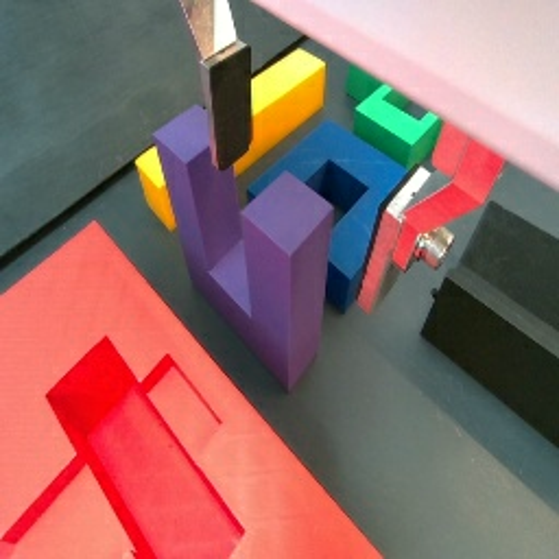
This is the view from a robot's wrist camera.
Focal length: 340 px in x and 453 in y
| distance camera to point (459, 370) (mm) | 222 |
| range to point (119, 223) (mm) | 295 |
| point (143, 536) depth (from camera) (mm) | 172 |
| point (302, 44) depth (from camera) (mm) | 440 |
| additional distance point (306, 62) beyond point (389, 505) (mm) | 158 |
| point (271, 540) range from camera (mm) | 133 |
